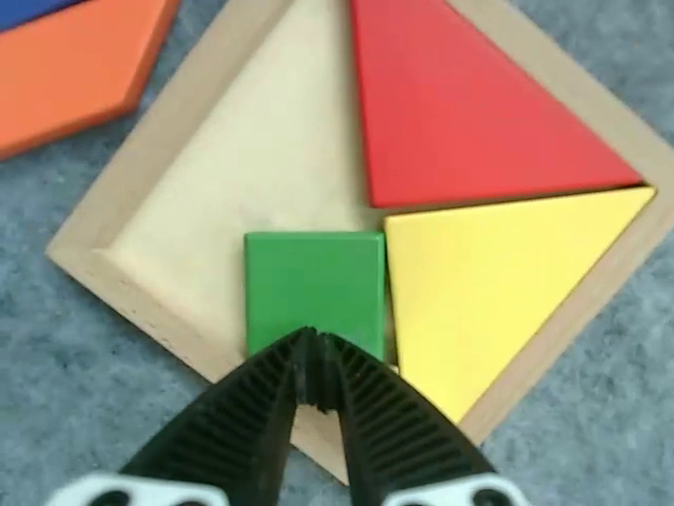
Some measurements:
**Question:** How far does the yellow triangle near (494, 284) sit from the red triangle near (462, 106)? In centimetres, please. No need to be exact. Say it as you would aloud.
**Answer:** Four centimetres

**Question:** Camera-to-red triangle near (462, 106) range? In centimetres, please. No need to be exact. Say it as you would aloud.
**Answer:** Eleven centimetres

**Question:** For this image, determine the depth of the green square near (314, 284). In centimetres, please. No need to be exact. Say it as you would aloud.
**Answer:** Twelve centimetres

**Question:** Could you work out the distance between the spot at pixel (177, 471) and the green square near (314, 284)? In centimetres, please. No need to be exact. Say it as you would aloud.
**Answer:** Five centimetres

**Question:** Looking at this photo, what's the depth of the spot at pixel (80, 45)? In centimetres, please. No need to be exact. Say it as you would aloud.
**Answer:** Eleven centimetres

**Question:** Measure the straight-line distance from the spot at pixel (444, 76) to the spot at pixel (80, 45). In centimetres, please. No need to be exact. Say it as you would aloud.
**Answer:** Nine centimetres

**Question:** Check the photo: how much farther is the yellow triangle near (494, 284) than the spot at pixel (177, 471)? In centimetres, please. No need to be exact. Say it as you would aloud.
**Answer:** Four centimetres

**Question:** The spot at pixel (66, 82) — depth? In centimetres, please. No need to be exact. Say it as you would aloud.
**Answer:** Eleven centimetres

